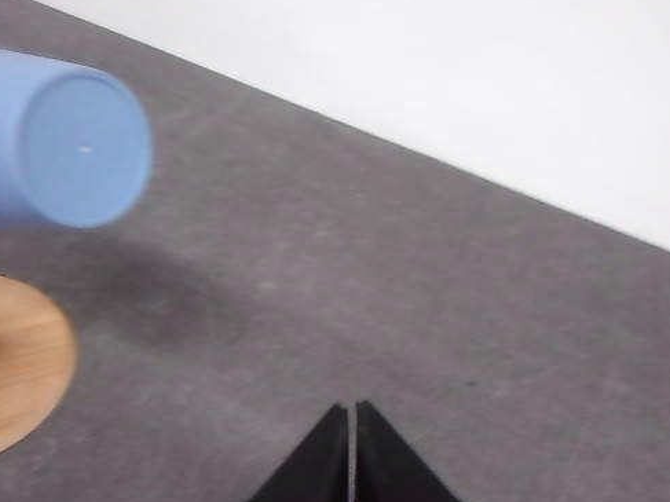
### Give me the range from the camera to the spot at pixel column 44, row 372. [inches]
16.1 in.

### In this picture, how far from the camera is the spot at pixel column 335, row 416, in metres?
0.115 m.

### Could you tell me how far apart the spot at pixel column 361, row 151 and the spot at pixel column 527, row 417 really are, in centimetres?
34.2 cm.

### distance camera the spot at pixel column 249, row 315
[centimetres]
49.3 cm.

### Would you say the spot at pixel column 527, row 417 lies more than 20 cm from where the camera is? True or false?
True.

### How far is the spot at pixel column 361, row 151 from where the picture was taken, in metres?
0.690 m.

